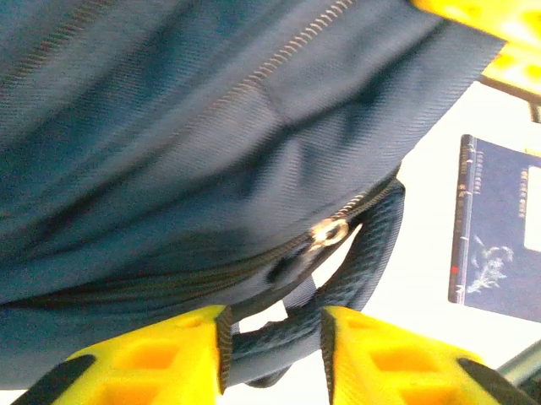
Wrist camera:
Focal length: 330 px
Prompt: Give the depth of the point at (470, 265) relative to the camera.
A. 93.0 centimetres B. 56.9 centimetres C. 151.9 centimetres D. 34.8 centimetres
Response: D. 34.8 centimetres

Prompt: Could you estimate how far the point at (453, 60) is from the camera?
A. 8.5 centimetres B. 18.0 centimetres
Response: A. 8.5 centimetres

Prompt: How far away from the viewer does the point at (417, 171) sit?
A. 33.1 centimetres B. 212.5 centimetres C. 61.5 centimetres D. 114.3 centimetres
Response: A. 33.1 centimetres

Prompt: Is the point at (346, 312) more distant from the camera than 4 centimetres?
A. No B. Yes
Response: B. Yes

